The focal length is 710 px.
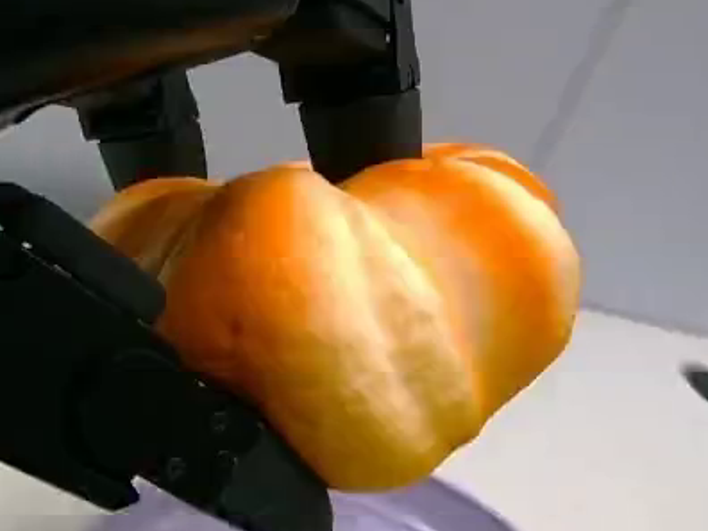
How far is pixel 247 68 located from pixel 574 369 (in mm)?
262

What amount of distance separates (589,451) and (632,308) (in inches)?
6.36

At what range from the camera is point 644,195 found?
1.483ft

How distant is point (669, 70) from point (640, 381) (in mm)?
188

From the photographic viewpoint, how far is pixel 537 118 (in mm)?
417

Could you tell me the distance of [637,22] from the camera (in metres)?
0.389

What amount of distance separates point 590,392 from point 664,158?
150mm

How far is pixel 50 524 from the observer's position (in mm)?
249

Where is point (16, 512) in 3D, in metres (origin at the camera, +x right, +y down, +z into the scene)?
(-0.119, 0.088, 0.249)

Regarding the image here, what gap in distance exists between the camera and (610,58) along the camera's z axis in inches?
15.72

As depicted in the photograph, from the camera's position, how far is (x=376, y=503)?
0.939 feet

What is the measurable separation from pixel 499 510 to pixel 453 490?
0.150 feet

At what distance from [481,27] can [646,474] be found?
248mm

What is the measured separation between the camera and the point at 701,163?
1.452 feet

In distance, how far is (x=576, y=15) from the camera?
38.3 centimetres

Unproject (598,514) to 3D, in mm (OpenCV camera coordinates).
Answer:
(110, 113, 337)

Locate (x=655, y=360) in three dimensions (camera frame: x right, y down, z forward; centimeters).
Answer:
(19.4, 6.1, 47.4)

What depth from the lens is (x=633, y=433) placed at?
15.69 inches
